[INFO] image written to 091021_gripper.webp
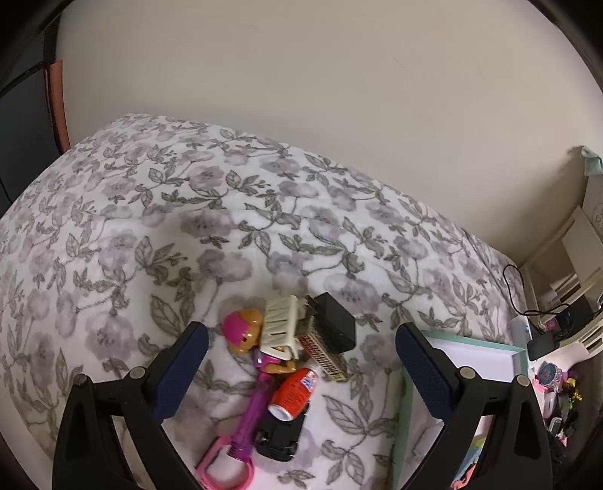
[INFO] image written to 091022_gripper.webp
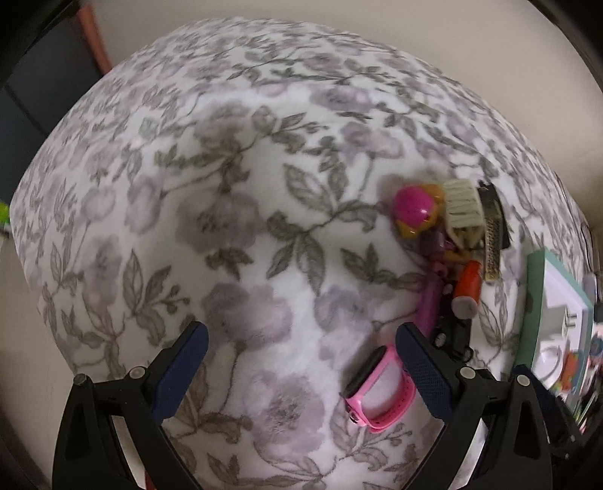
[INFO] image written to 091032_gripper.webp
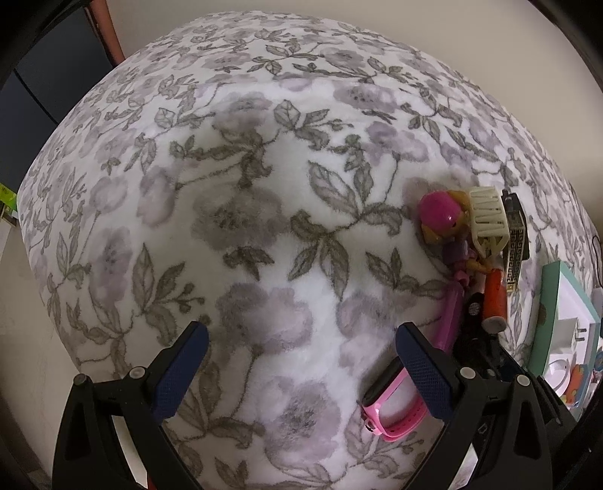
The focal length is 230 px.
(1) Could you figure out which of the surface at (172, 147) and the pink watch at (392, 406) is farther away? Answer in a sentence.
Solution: Comparing the pink watch at (392, 406) and the surface at (172, 147), the more distant object is the surface at (172, 147).
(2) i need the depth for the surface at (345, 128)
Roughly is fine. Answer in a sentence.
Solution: Relative to the camera, the surface at (345, 128) sits at a depth of 7 inches.
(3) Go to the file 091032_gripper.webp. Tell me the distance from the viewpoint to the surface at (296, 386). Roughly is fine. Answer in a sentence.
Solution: Seen from the camera, the surface at (296, 386) lies at a depth of 5 inches.
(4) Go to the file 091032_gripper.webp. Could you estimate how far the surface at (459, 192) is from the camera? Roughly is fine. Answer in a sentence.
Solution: The surface at (459, 192) has a depth from the camera of 5 inches.
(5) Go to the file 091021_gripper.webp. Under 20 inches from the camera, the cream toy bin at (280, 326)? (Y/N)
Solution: Y
